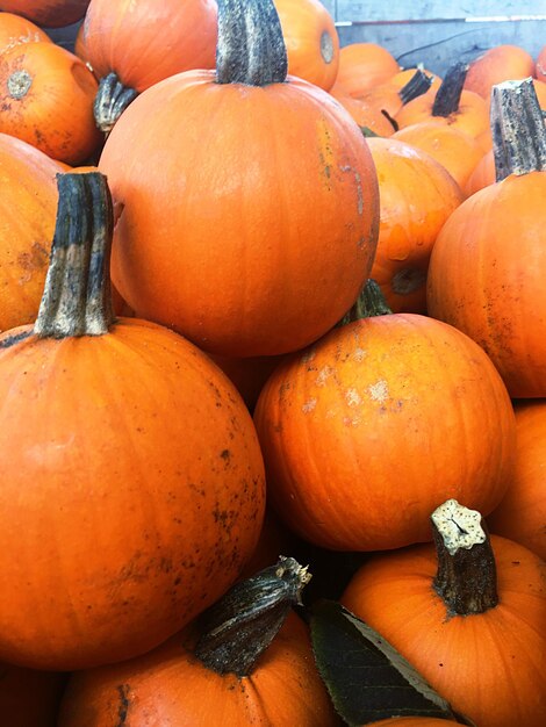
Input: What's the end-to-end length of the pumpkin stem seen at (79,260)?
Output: That's around 93 mm.
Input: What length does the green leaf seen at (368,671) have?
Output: Around 111 mm, longest side.
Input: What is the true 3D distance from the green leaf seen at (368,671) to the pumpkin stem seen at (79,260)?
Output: The distance is about 290 mm.
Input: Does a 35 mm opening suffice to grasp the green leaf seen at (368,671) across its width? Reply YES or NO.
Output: NO.
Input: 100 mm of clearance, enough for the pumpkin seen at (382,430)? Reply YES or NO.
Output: NO.
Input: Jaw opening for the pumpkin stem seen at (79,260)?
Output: Looks like 33 mm.
